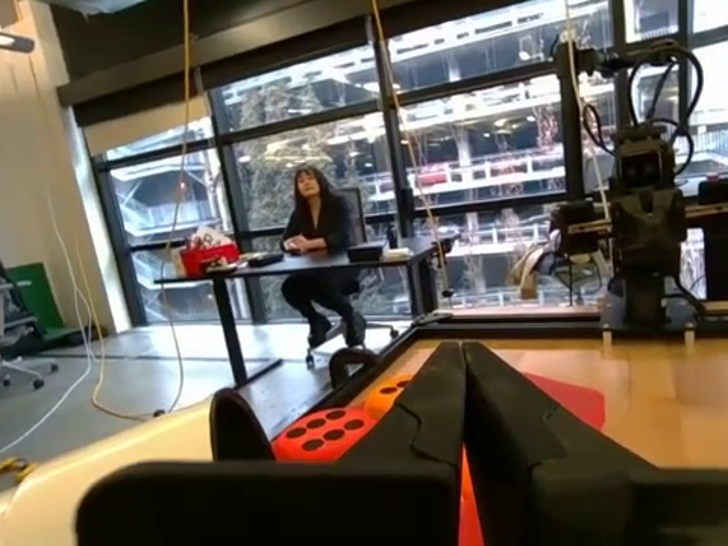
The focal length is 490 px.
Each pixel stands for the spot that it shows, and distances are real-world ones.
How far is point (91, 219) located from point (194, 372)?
1.818 m

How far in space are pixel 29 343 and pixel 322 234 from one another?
2912mm

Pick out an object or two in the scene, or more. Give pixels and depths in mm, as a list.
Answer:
- table [316,263]: 2237 mm

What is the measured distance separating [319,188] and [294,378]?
1076mm

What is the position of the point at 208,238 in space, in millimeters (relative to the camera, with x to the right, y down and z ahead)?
(-889, -196, 2926)

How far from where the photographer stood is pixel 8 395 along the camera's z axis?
3557 millimetres

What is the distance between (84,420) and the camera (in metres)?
2.879

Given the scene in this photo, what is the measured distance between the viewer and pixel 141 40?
3.604 meters

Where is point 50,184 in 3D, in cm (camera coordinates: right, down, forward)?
(-242.4, -68.9, 403.1)

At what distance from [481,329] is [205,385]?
2589mm

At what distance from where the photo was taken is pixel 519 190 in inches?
111.02

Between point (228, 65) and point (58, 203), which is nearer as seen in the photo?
point (228, 65)

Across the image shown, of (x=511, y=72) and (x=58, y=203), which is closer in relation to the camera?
(x=511, y=72)

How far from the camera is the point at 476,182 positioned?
9.565 feet

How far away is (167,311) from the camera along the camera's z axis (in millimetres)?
4268

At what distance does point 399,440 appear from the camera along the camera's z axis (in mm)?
64

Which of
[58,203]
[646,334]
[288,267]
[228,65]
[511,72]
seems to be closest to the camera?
[646,334]

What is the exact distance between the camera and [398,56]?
9.674 feet
